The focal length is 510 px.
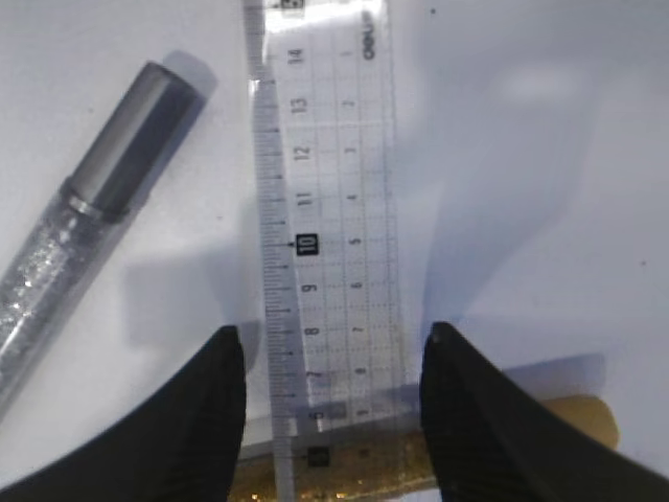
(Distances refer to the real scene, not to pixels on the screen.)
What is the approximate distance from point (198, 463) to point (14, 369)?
6.1cm

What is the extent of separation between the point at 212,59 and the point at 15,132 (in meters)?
0.046

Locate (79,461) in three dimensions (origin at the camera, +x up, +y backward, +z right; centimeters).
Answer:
(-3.0, -6.8, -3.4)

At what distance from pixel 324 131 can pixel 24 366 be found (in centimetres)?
8.7

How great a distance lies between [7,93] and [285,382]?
0.296ft

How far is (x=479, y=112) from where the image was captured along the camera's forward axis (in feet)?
0.379

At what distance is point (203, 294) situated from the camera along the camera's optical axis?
123 millimetres

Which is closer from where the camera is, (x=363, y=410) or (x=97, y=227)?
(x=97, y=227)

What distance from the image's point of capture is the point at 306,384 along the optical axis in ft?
0.418

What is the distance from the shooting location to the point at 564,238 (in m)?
0.123

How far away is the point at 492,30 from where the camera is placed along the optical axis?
0.366ft

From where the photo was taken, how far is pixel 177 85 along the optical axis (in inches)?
4.09

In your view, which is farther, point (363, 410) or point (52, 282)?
point (363, 410)

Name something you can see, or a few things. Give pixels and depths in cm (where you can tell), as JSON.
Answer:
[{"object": "clear ruler", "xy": [328, 210]}, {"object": "gold glitter glue", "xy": [418, 459], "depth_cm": 12.4}]

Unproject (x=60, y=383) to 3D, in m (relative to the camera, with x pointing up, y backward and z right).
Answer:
(-0.038, -0.128, -0.069)

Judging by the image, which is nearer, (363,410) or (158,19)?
(158,19)

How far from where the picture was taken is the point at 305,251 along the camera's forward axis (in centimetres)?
12.1

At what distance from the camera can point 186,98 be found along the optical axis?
0.107 metres
